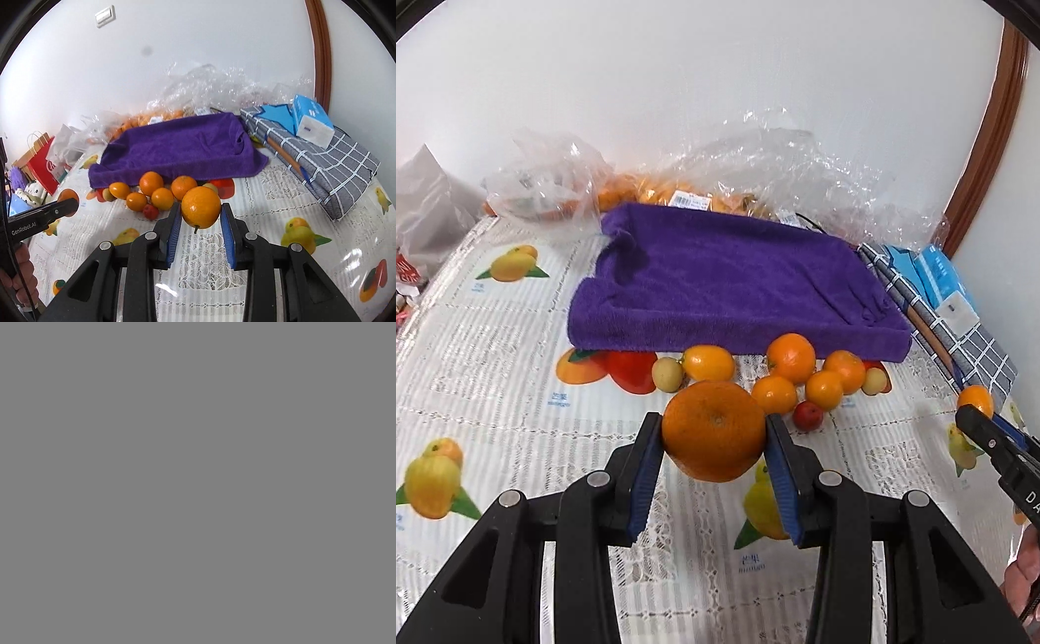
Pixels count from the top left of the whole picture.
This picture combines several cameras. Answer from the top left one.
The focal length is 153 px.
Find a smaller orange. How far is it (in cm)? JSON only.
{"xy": [201, 207], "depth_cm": 10.8}
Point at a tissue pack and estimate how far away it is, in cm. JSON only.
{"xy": [312, 124], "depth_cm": 24.3}
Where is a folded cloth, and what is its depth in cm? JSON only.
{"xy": [327, 168], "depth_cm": 20.0}
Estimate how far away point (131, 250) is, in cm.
6.1
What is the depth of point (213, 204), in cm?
11.0
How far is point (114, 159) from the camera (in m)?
0.347
